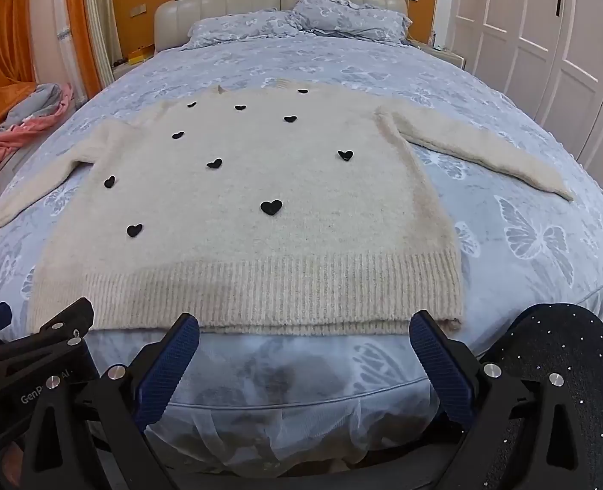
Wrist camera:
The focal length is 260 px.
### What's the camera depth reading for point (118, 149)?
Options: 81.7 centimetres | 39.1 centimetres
39.1 centimetres

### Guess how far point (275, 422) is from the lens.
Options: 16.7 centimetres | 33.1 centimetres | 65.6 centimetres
16.7 centimetres

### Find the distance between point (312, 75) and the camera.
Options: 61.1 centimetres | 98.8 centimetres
61.1 centimetres

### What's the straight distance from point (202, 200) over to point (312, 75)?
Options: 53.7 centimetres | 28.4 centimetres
53.7 centimetres

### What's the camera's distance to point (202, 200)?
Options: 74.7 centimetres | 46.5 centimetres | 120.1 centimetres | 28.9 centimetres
28.9 centimetres

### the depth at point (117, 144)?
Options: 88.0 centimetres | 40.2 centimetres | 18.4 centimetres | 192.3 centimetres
40.2 centimetres

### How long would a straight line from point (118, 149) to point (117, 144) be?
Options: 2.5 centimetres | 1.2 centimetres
2.5 centimetres

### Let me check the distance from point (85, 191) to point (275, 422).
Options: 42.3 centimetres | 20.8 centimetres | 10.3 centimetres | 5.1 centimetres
42.3 centimetres

